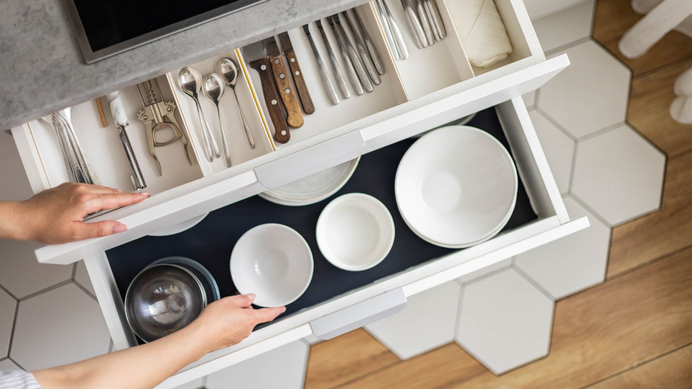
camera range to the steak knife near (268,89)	0.807 meters
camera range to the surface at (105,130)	0.805 meters
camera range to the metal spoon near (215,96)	0.796 meters
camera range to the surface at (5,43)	0.644 meters
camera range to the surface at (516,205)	0.835 meters
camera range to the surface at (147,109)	0.788 meters
